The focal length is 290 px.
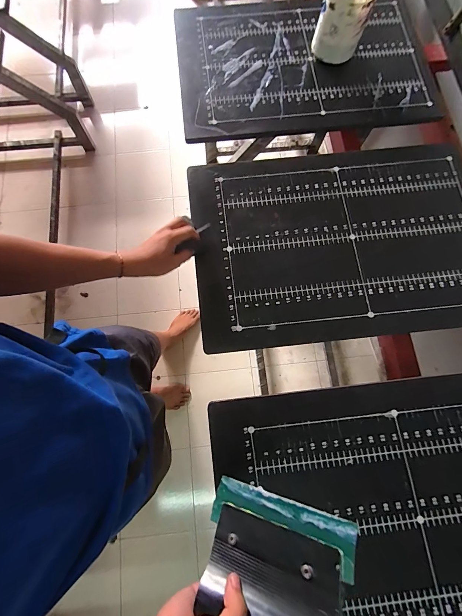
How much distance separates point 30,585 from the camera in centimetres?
24.9

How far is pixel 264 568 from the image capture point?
13.23 inches

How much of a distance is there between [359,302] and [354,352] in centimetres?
99.7

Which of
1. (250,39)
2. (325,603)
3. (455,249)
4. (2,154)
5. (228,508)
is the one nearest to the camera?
(325,603)

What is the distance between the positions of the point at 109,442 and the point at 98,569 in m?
1.306

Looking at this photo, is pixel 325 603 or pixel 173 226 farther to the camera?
pixel 173 226

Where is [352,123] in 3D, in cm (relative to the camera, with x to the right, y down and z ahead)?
(28.1, -43.0, 66.3)

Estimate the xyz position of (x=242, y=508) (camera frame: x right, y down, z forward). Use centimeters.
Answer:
(1.3, 24.3, 37.3)

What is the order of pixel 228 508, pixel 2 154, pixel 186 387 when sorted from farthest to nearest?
1. pixel 2 154
2. pixel 186 387
3. pixel 228 508

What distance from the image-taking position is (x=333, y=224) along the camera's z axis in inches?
23.48

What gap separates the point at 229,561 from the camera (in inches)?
13.68

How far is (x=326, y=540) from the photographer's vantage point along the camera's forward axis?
0.333 m

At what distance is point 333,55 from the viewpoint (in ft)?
2.166

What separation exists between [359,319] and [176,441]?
1.049 m

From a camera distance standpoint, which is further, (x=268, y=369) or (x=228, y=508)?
(x=268, y=369)

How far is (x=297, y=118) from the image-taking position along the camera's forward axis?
0.656 meters

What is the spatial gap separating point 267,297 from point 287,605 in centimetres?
40.2

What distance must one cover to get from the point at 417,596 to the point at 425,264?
54.4cm

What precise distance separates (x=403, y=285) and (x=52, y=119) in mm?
2218

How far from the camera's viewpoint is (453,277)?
0.587m

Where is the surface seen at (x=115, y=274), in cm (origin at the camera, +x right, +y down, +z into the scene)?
(-19.9, -5.9, 48.8)

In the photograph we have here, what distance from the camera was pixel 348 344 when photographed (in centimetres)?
149.0

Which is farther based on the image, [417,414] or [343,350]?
[343,350]
